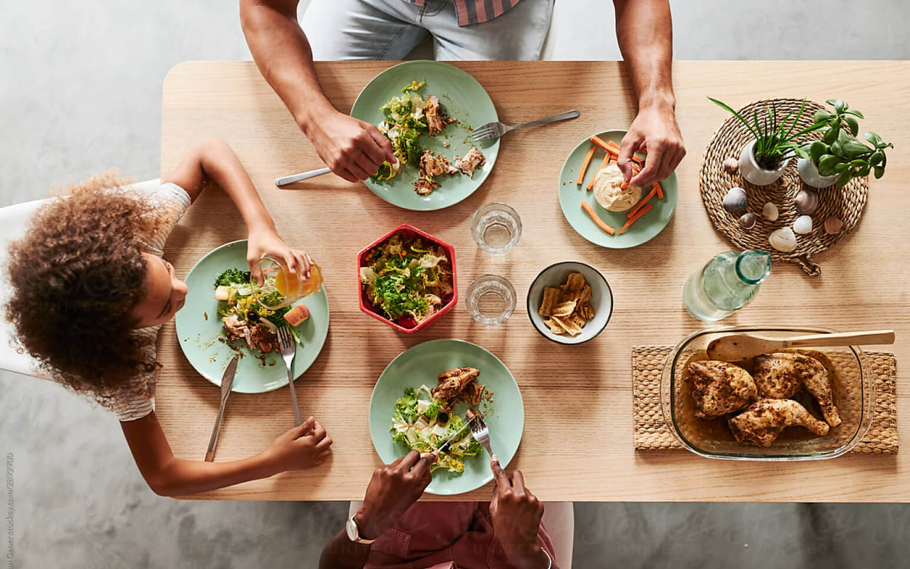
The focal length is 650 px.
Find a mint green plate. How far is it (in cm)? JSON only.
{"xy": [211, 328], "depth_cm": 117.3}
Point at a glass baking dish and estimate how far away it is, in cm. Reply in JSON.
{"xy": [791, 437], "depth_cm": 106.4}
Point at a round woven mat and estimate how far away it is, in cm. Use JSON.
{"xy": [775, 191], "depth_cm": 119.3}
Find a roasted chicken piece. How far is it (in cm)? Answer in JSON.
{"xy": [773, 420], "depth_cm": 103.6}
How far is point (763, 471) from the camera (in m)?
1.146
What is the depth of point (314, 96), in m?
1.175
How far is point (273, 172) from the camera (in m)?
1.214
